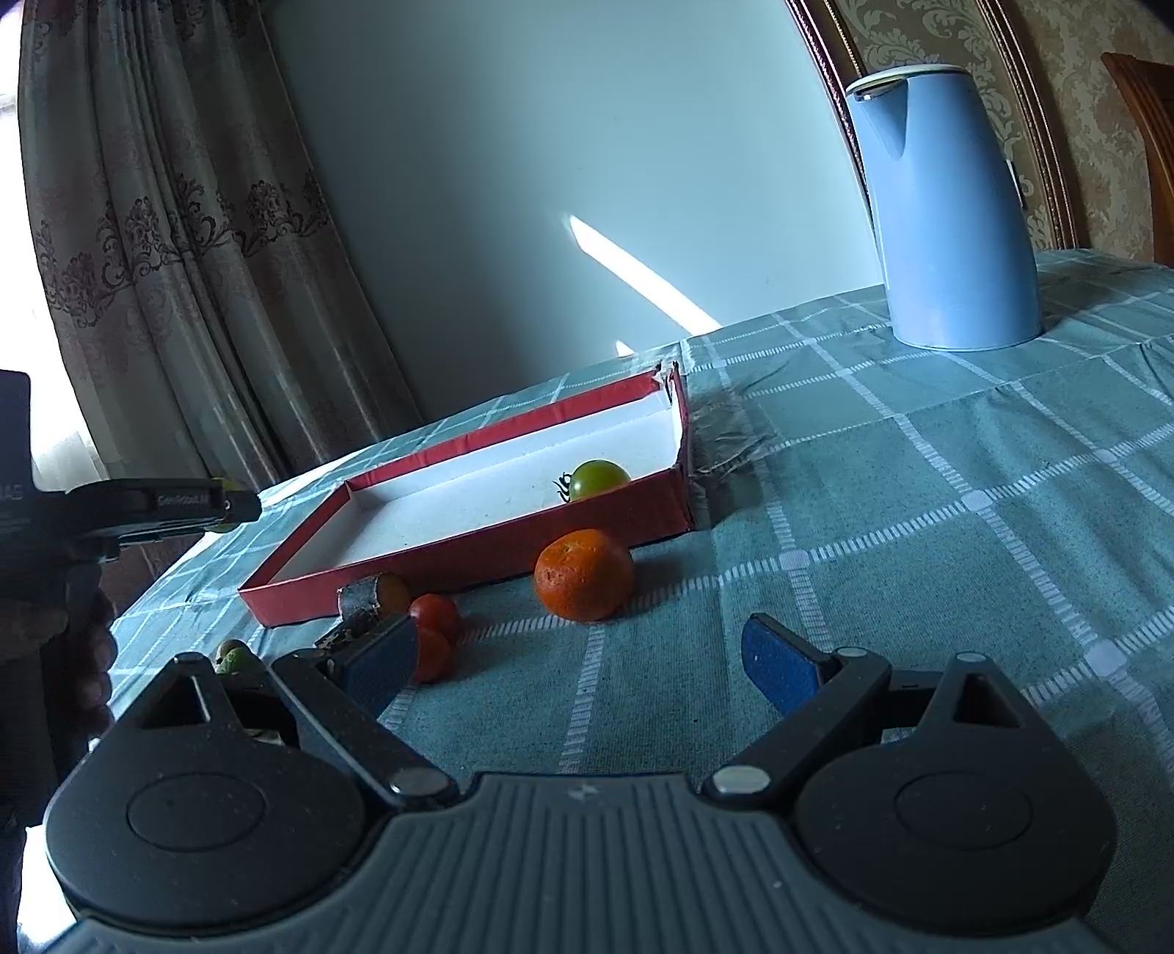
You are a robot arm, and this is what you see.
A string stretched from the blue kettle at [943, 194] to the green tomato at [588, 472] would measure 33.4 cm.
The direct distance between the orange at [585, 574] and the shallow red cardboard tray at [467, 511] works out to 18.9 cm.
To fit around the orange at [585, 574], the fingers should spread 4.3 cm.
